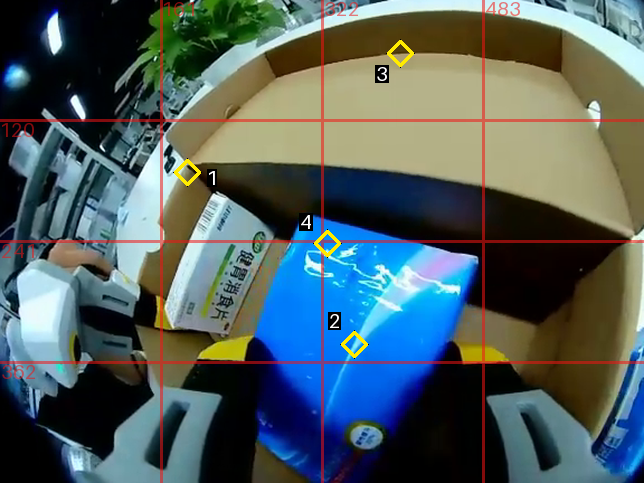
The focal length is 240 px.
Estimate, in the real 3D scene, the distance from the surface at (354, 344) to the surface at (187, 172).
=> Just about 7.8 inches.
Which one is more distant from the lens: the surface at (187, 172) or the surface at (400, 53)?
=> The surface at (187, 172), it's more distant.
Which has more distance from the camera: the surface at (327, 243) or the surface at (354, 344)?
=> That's the surface at (327, 243).
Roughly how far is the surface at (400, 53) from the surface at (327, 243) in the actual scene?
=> ~6.7 inches
